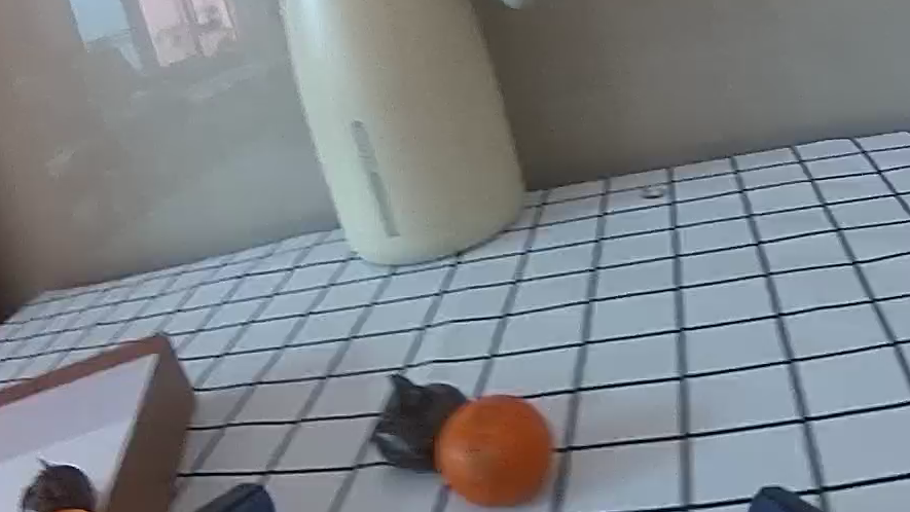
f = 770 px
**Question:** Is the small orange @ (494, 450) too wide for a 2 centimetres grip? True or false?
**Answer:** True

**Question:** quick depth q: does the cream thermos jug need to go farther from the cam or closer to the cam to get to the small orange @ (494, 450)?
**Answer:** Closer

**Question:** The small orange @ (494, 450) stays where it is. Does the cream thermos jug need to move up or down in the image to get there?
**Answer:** Down

